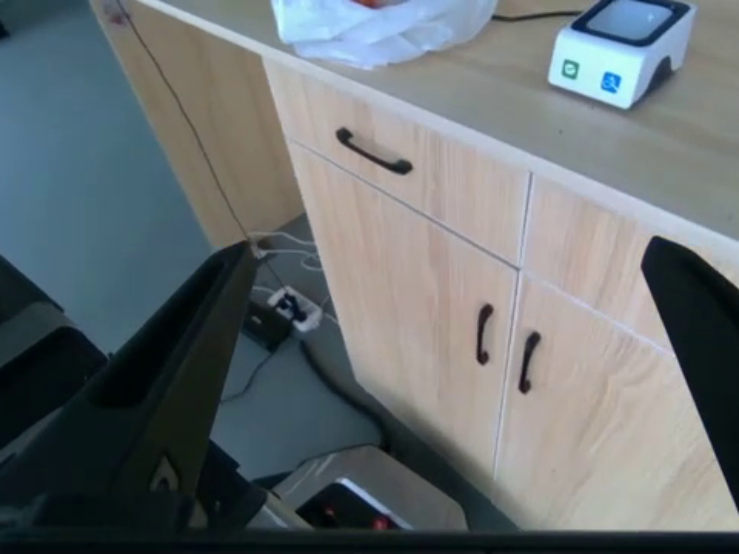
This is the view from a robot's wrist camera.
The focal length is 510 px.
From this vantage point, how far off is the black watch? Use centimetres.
not found
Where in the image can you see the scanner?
column 621, row 43
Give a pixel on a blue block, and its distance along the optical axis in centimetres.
no blue block visible
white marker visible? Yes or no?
no
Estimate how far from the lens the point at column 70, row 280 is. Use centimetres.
177.7
